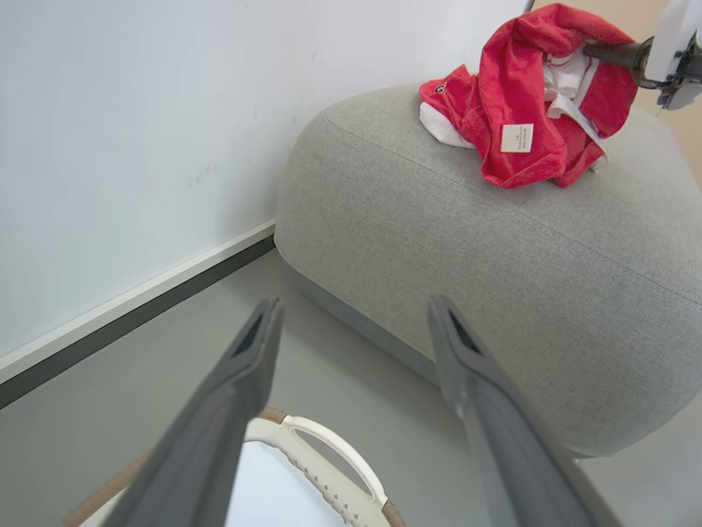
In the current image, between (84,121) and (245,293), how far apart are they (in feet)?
1.205

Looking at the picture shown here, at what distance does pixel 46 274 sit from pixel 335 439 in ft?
1.231

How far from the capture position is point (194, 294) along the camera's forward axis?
2.043 ft

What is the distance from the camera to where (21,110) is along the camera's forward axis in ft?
1.005

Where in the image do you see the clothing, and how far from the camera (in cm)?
(522, 95), 37.1 cm

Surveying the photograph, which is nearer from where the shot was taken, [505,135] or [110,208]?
[505,135]

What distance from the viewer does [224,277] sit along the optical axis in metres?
0.668

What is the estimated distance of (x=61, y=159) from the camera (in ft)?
1.156

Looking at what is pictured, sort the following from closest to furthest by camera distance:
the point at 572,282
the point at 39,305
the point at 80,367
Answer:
the point at 572,282
the point at 39,305
the point at 80,367

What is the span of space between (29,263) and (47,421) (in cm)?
20.1

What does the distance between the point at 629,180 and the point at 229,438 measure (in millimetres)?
526

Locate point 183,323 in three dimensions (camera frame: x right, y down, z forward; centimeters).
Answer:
(-27.5, 9.8, 57.2)

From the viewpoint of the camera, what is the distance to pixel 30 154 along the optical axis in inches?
12.91

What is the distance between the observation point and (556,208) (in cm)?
37.7

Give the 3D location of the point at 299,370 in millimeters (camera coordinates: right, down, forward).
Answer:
(-82, 169, 554)

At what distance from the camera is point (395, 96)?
0.508 m

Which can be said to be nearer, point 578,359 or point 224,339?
point 578,359

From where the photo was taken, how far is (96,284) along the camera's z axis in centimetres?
45.7
